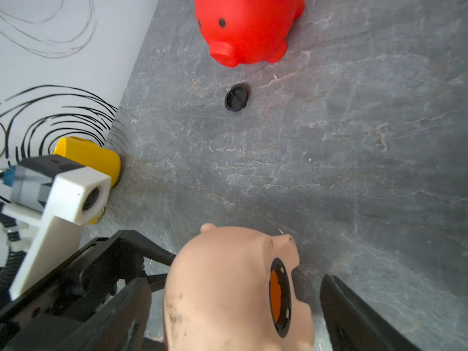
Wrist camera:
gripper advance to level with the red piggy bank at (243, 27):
15.9 centimeters.
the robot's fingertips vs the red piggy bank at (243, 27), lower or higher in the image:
Lower.
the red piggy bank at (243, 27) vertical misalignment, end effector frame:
12.1 centimeters up.
